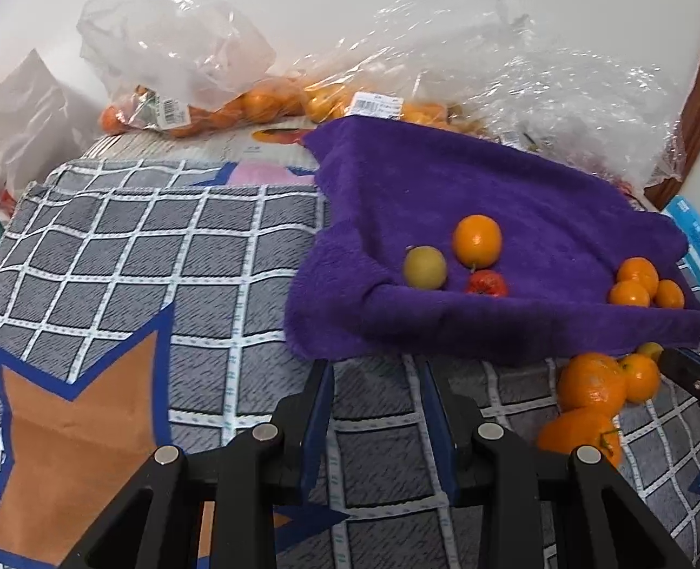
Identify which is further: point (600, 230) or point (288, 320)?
point (600, 230)

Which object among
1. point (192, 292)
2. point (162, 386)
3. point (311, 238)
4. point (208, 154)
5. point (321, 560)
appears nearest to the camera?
point (321, 560)

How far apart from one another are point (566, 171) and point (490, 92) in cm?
12.6

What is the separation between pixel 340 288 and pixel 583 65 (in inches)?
14.33

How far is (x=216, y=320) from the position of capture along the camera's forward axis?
15.5 centimetres

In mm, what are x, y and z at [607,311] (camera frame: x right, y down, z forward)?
(145, 15, 148)

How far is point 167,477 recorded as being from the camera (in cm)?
5.9

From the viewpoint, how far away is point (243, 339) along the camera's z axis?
0.148m

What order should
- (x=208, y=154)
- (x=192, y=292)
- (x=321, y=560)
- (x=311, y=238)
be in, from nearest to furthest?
(x=321, y=560), (x=192, y=292), (x=311, y=238), (x=208, y=154)

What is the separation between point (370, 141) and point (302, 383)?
0.201 meters

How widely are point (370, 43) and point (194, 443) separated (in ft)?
1.243

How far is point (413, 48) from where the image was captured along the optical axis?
0.964 feet

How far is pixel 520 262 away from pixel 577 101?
0.791 feet

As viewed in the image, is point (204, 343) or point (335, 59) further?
point (335, 59)

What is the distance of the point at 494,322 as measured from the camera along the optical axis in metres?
0.141

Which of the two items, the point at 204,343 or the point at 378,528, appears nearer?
the point at 378,528

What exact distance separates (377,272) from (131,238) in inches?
6.51

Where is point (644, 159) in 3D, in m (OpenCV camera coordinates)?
(0.474, -0.207, 0.353)

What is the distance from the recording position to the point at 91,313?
14.3 cm

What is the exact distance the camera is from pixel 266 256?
0.184 m

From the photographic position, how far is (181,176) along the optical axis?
23.1cm

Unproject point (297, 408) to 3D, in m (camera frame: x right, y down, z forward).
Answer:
(-0.015, 0.035, 0.089)

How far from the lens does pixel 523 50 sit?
0.287 meters
